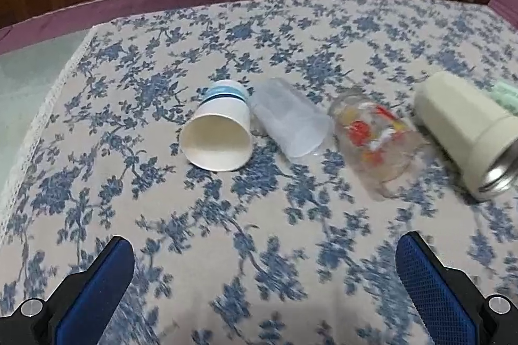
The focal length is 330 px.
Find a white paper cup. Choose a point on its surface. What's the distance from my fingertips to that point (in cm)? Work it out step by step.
Where the fingertips would meet: at (265, 230), depth ≈ 13.1 cm
White paper cup: at (220, 132), depth ≈ 30.5 cm
Forward = object depth - fingertip depth = 30.5 - 13.1 = 17.4 cm
Right of the fingertips ≈ -4.3 cm
Down from the fingertips ≈ -4.7 cm
Distance = sqrt(forward^2 + right^2 + down^2) = sqrt(17.4^2 + (-4.3)^2 + (-4.7)^2) = 18.5 cm
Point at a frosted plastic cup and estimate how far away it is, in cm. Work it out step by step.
Pixel: (292, 124)
Opposite edges: (260, 81), (318, 149)
Size in pixels = sqrt((318 - 260)^2 + (149 - 81)^2) = 89 px
Physical size ≈ 9.6 cm
Distance = focal length * physical size / size in pixels = 330 * 9.6 / 89 = 35.6 cm
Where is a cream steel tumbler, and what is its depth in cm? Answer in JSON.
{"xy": [472, 132], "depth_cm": 26.2}
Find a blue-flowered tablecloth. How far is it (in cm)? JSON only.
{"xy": [266, 263], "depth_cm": 25.9}
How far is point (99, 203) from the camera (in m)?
0.303
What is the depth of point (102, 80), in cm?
46.2
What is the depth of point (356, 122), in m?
0.300
